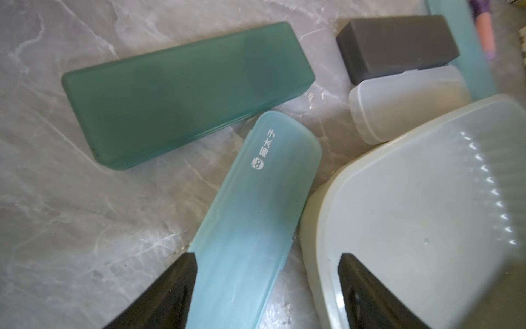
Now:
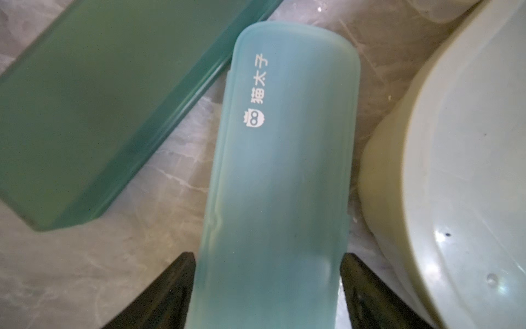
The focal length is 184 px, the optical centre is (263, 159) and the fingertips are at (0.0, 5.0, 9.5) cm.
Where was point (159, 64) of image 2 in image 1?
[216, 101]
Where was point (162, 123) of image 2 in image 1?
[200, 133]
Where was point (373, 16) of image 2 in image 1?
[336, 124]
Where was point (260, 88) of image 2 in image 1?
[266, 148]
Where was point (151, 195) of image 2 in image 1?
[172, 173]
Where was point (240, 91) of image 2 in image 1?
[254, 145]
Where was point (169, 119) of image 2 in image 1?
[205, 132]
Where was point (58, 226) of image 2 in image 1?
[109, 165]
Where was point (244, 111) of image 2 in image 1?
[253, 157]
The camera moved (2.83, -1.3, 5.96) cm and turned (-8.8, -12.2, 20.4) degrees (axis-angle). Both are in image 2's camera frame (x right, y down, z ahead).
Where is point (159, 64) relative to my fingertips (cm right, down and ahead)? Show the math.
Match in image 1: (216, 101)
Lens distortion: small
Corrected for the turn = (216, 101) rotated by (8.8, 12.2, -20.4) degrees = (232, 86)
Parallax in x = 232 − 159 = 73 px
Pixels from centre = 232 − 263 = -31 px
Depth = (focal length × move right − pixels from centre × move ahead) / parallax = (184 × 2.83 − (-31) × 5.96) / 73 = (520.72 − (-184.76)) / 73 = 705.48 / 73 = 9.7 cm
Right of the camera ≈ -5.5 cm
Down from the camera ≈ -4.7 cm
From the fingertips = (right, down, depth) − fingertips = (-5.5, -4.7, 9.7) − (0.0, 5.0, 9.5) = (-5.5, -9.7, 0.2) cm
If I closed now, would that point be between the fingertips? no
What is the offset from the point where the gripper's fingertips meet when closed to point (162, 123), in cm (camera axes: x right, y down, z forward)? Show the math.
Match in image 1: (200, 133)
Lens distortion: small
Corrected for the turn = (200, 133) rotated by (8.8, 12.2, -20.4) degrees = (230, 123)
Parallax in x = 230 − 162 = 68 px
Pixels from centre = 230 − 263 = -33 px
Depth = (focal length × move right − pixels from centre × move ahead) / parallax = (184 × 2.83 − (-33) × 5.96) / 68 = (520.72 − (-196.68)) / 68 = 717.4 / 68 = 10.5 cm
Right of the camera = (x − centre x) × depth / focal length = (162 − 263) × 10.5 / 184 = -5.8 cm
Down from the camera = (y − centre y) × depth / focal length = (123 − 159) × 10.5 / 184 = -2.1 cm
From the fingertips = (right, down, depth) − fingertips = (-5.8, -2.1, 10.5) − (0.0, 5.0, 9.5) = (-5.8, -7.1, 1.0) cm
If I closed now, would that point be between the fingertips? no
